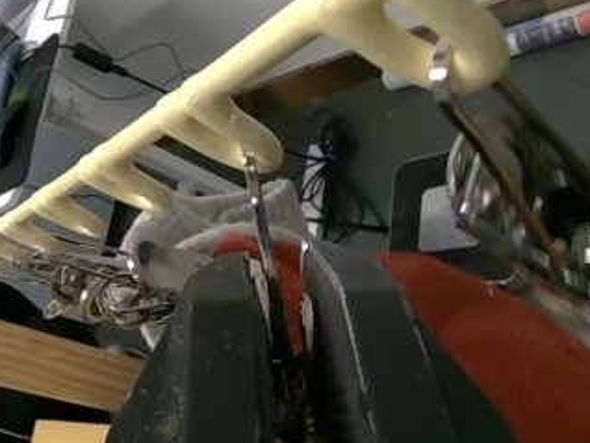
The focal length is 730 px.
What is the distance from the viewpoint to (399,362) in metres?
0.073

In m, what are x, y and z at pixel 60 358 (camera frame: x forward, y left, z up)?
(0.546, 0.181, -0.106)

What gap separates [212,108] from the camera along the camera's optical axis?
4.23 inches

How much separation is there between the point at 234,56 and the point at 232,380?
0.051 meters

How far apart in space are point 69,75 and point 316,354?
1043mm

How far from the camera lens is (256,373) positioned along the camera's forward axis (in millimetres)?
70

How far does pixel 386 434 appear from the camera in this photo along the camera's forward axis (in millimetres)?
65

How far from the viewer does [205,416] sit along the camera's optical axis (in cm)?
6.5

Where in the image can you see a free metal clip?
(566,234)

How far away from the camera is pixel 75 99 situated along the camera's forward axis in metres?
1.064

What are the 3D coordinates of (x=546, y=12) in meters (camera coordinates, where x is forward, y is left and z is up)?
(1.165, -0.392, 0.330)

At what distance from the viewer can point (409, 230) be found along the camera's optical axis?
3.721 feet

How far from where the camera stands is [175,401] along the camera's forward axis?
0.220 ft
